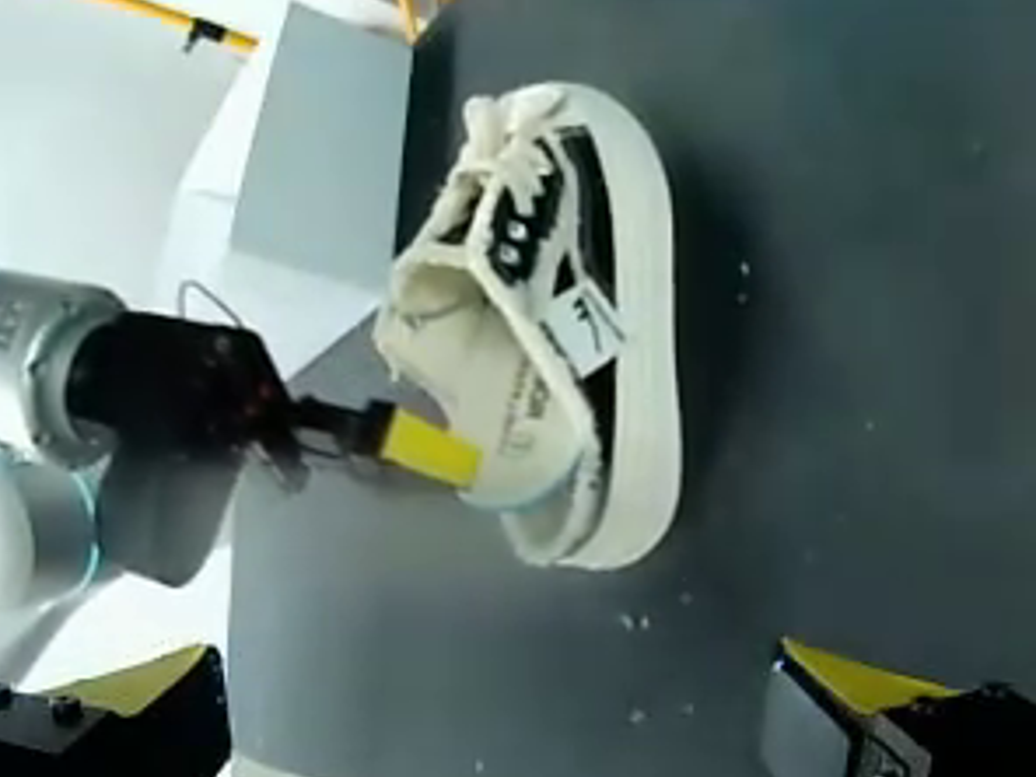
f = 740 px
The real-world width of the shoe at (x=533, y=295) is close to 13.7 cm.
